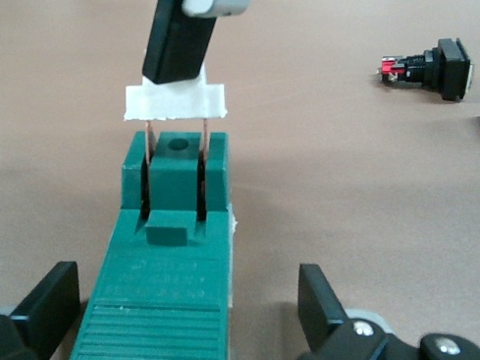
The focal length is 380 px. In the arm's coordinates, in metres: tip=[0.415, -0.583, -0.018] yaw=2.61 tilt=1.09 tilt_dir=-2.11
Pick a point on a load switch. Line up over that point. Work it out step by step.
Load switch: at (174, 188)
Spot straight below the gripper: (187, 287)
Gap right in the image ≈ -0.003 m
Gap up in the image ≈ 0.007 m
Image right, in the arm's axes = (cos(yaw), sin(yaw)) = (cos(2.61), sin(2.61)) = (-0.862, 0.507)
Image up, in the arm's axes = (-sin(yaw), cos(yaw)) = (-0.507, -0.862)
Move = gap right · image right + gap up · image up = -0.003 · (-0.862, 0.507) + 0.007 · (-0.507, -0.862) = (-0.001, -0.008) m
Goal = tip + move = (0.415, -0.583) + (-0.001, -0.008) = (0.414, -0.591) m
Distance to move = √((-0.001)² + (-0.008)²) = 0.008 m
Lined up before the move (within 0.02 m)? 0.008 < 0.02, so yes
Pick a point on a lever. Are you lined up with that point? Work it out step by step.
Lever: at (176, 102)
Spot straight below the gripper: (187, 287)
Gap right in the image ≈ -0.002 m
Gap up in the image ≈ 0.027 m
Image right, in the arm's axes = (cos(yaw), sin(yaw)) = (cos(2.61), sin(2.61)) = (-0.862, 0.507)
Image up, in the arm's axes = (-sin(yaw), cos(yaw)) = (-0.507, -0.862)
Move = gap right · image right + gap up · image up = -0.002 · (-0.862, 0.507) + 0.027 · (-0.507, -0.862) = (-0.012, -0.024) m
Goal = tip + move = (0.415, -0.583) + (-0.012, -0.024) = (0.403, -0.607) m
Distance to move = √((-0.012)² + (-0.024)²) = 0.027 m
Lined up (within 0.02 m)? 0.027 ≥ 0.02, so no
